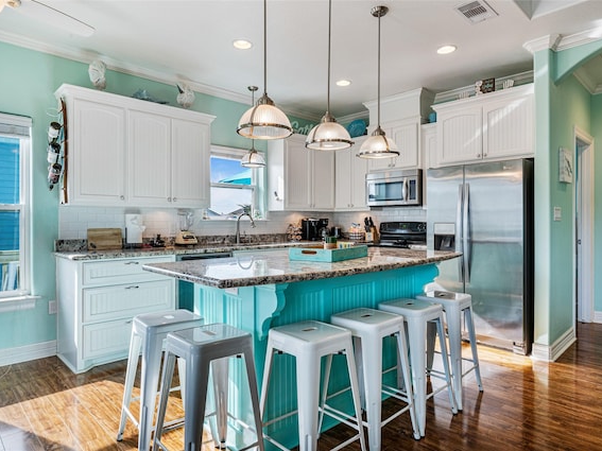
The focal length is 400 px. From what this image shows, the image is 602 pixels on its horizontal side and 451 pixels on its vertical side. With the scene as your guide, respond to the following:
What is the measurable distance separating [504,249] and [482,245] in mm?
200

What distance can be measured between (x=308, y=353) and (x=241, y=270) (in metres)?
0.55

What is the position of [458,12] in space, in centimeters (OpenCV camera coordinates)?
(121, -164, 305)

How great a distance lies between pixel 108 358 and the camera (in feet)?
11.0

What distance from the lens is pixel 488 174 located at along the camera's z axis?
3740 millimetres

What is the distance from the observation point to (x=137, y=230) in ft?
13.1

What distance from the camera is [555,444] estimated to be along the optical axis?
7.04 ft

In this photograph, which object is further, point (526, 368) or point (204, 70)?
point (204, 70)

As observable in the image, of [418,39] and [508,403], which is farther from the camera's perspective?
[418,39]

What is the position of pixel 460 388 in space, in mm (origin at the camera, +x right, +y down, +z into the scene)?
(1017, 1044, 2536)

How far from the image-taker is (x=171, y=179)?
4.08 meters

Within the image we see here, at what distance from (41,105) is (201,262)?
242cm

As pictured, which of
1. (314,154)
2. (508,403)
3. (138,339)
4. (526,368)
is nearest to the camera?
(138,339)

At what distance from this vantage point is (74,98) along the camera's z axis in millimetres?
3427

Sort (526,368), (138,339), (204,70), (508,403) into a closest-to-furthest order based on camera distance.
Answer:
(138,339)
(508,403)
(526,368)
(204,70)

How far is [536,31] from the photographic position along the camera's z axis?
11.0 ft

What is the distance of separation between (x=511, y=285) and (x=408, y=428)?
1.91 metres

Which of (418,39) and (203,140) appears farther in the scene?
(203,140)

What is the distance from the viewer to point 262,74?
13.9 ft

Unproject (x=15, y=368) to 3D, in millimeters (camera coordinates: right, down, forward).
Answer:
(-2328, 1169, 3244)

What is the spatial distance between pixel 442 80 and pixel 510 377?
3179 millimetres

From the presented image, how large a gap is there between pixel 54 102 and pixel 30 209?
3.27 feet

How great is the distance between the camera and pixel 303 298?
218cm
